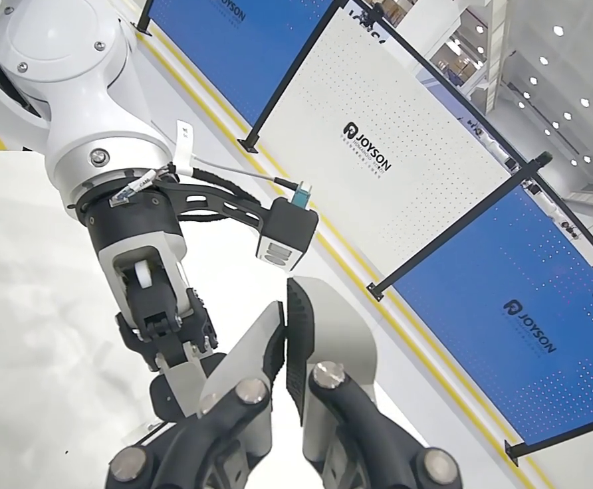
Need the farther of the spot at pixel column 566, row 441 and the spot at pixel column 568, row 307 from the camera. The spot at pixel column 566, row 441.
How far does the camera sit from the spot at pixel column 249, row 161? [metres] Approximately 2.05 meters.
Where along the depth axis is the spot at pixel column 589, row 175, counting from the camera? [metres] Approximately 6.77 meters.
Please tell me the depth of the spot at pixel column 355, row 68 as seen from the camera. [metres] Approximately 1.76 meters.
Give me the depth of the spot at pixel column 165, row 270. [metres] Approximately 0.21 meters.
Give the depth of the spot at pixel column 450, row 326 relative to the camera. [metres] Approximately 1.80 meters.
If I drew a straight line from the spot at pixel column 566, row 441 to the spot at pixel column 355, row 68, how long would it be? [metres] Approximately 2.55 meters.
